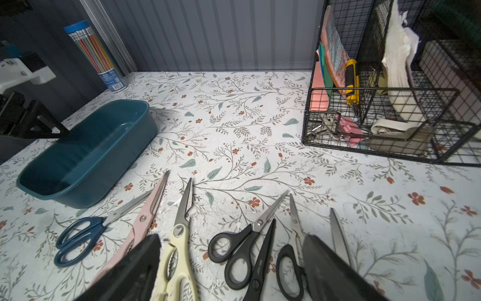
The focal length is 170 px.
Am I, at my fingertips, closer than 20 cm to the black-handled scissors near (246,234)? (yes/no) yes
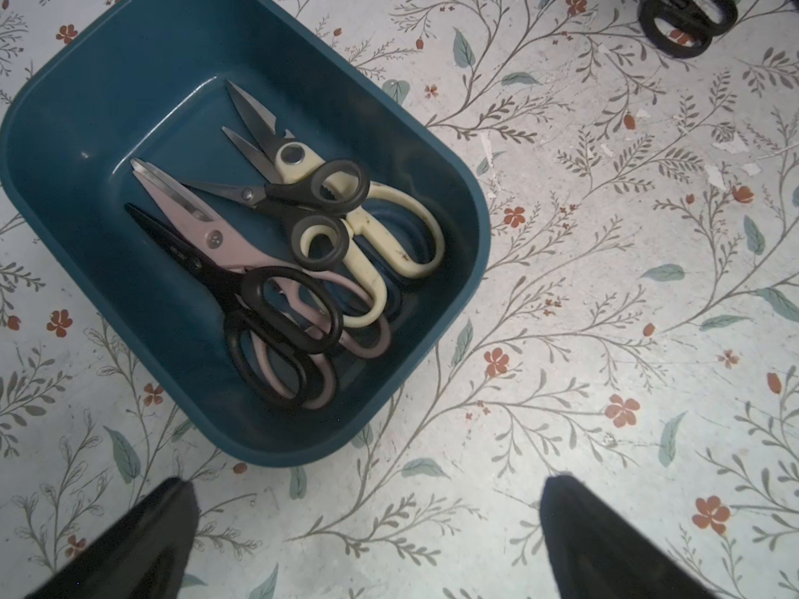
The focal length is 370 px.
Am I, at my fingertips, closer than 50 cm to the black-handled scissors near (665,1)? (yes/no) yes
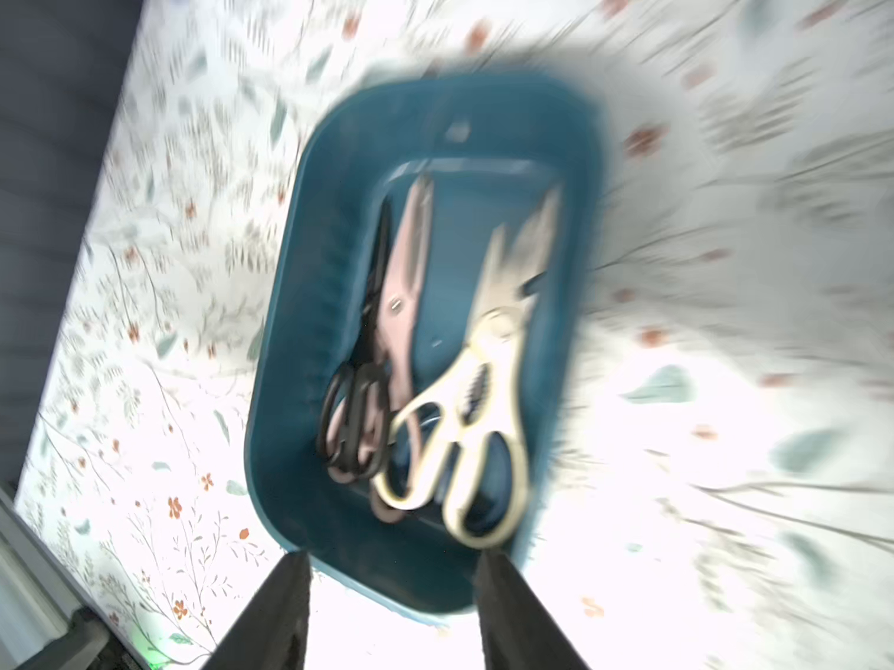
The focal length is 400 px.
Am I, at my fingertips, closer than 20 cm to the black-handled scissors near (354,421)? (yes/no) yes
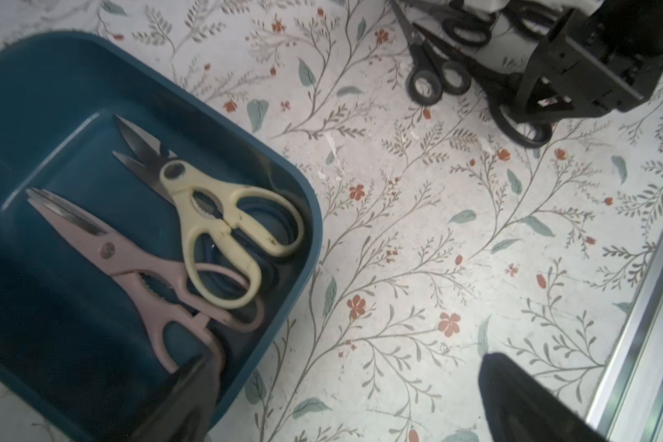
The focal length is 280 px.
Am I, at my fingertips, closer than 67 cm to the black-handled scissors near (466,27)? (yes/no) yes
